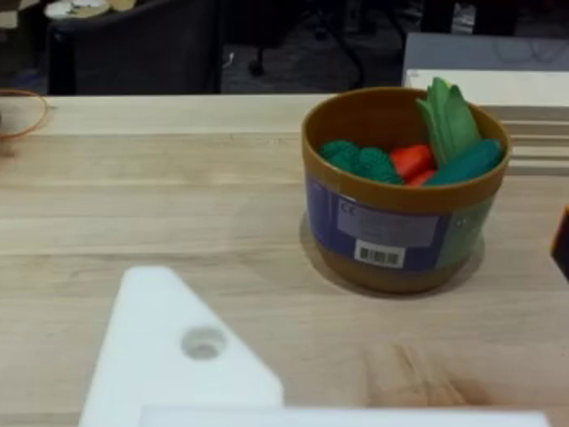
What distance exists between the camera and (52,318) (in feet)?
1.284

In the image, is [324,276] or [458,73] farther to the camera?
[458,73]

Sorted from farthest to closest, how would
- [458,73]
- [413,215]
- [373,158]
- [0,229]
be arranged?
1. [458,73]
2. [0,229]
3. [373,158]
4. [413,215]

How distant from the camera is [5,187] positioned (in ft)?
1.683

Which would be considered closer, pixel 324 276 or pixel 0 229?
pixel 324 276

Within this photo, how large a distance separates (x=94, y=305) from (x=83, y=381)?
0.205ft

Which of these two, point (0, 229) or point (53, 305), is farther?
point (0, 229)

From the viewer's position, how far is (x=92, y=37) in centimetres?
90.9

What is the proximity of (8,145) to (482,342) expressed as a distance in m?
0.463

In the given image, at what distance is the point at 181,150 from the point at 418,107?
23.8cm

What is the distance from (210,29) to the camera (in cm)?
114.0

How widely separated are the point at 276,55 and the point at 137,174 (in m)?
2.590

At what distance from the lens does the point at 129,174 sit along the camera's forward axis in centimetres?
52.8

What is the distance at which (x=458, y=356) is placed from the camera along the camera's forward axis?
36.7cm

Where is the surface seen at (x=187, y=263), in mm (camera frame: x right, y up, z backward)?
(-72, -37, -435)

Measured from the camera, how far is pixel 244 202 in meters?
0.497

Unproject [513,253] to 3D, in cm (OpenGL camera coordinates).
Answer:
(17.3, -3.0, -44.6)

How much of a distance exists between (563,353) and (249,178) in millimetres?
285

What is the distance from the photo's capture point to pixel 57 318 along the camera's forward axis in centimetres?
39.1

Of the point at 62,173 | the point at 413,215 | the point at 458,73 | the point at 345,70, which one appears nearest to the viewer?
the point at 413,215

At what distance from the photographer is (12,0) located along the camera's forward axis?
277.0cm

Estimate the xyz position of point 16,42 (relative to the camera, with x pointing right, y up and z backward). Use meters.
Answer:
(-1.230, 0.786, -2.677)

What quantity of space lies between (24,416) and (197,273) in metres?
0.145
